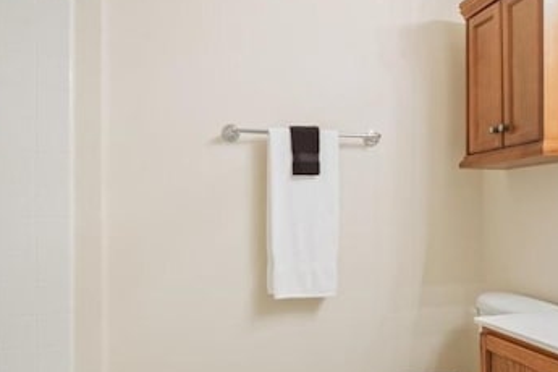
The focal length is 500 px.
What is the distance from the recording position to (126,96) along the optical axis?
2.16 metres

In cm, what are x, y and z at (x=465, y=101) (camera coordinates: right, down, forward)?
(90, -41, 235)

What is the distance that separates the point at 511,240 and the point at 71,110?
1.83 m

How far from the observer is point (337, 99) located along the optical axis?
7.47 feet

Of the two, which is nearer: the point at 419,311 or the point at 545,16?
the point at 545,16

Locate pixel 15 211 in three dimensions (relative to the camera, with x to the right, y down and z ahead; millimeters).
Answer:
(-907, 97, 1977)

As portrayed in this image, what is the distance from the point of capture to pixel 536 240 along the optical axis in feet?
6.29

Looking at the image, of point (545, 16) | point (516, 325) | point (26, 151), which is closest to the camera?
point (516, 325)

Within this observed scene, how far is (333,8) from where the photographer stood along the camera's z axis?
2297 mm

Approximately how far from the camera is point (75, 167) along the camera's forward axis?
6.67ft

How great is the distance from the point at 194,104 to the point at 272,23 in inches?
19.2

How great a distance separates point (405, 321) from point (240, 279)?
31.1 inches

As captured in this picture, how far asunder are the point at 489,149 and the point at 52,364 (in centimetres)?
181

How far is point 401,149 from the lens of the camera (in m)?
2.31

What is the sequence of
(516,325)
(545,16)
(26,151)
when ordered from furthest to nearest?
(26,151), (545,16), (516,325)

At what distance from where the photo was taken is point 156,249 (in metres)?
2.13

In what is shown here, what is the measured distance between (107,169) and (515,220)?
5.58 feet

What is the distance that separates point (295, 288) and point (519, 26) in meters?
1.33

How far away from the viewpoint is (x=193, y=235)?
2156 millimetres

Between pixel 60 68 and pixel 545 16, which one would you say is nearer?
pixel 545 16

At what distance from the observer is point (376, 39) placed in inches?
91.3

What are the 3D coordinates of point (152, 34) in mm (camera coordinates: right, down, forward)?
(-482, -598, 2188)

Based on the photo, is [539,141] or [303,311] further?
[303,311]
